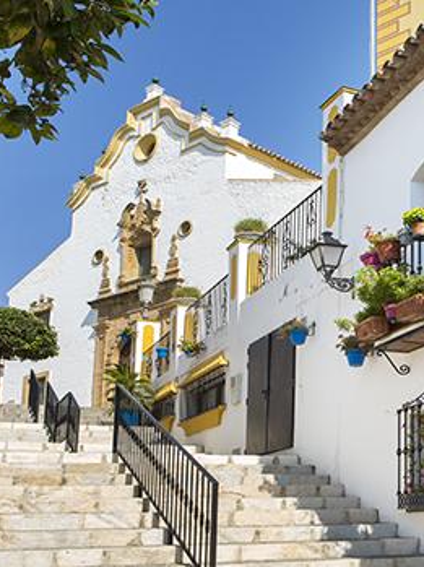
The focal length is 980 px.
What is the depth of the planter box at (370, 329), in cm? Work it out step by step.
Endpoints: (356, 337), (387, 320)
Actual span: about 32.7 cm
Span in the image = sqrt((387 - 356)^2 + (337 - 320)^2) = 35 px
Depth = focal length * actual span / span in the image = 980 * 32.7 / 35 = 915.6 cm
